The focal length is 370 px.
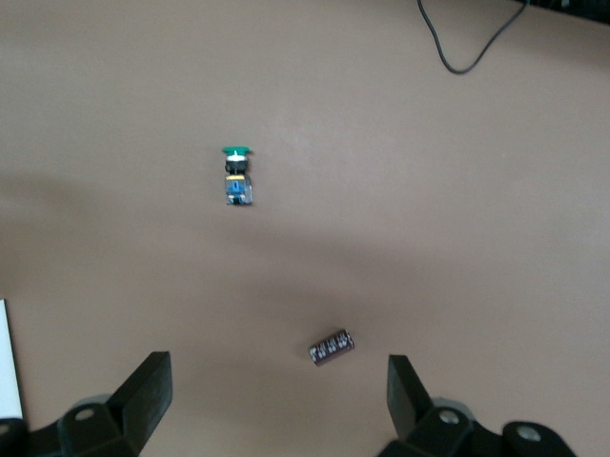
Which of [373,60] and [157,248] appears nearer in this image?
[373,60]

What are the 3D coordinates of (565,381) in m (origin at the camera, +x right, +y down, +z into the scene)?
(0.390, 0.229, 0.551)

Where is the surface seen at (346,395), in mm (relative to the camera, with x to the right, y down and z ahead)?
(60, 256, 567)

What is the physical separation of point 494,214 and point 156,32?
54.1 cm

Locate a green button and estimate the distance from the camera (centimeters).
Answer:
(236, 176), 49.4 centimeters

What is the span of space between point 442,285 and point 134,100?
51.9cm

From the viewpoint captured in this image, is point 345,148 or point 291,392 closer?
point 345,148

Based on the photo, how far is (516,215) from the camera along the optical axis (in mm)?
524

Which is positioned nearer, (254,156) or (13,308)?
(254,156)

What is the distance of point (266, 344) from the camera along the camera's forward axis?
56.1 cm

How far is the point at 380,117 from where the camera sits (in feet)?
1.684

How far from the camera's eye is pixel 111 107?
20.68 inches

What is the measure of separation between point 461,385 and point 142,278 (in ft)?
1.677

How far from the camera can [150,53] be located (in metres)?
0.514

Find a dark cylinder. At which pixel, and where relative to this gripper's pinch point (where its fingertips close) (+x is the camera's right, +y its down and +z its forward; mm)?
(330, 347), offset (44, 113, 375)

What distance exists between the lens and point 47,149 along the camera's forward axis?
536mm

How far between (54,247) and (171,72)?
31.5 centimetres

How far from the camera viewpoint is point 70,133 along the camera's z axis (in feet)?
1.746

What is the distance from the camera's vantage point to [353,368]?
0.561 metres
